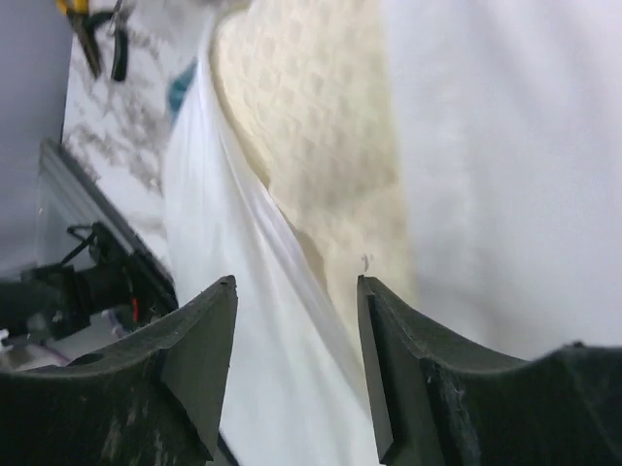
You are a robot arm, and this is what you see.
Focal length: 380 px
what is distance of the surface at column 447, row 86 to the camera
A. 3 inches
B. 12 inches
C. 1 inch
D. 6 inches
D
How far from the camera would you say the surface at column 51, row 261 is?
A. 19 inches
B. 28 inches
B
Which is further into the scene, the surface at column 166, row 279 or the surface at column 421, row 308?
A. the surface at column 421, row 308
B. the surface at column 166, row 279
B
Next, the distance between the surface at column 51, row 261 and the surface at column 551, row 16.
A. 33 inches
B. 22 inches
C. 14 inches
A
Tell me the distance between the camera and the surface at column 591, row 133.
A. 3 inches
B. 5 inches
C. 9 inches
B
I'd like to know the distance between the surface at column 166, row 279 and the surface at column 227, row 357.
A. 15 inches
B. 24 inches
A
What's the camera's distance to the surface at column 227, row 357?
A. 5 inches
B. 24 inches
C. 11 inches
A
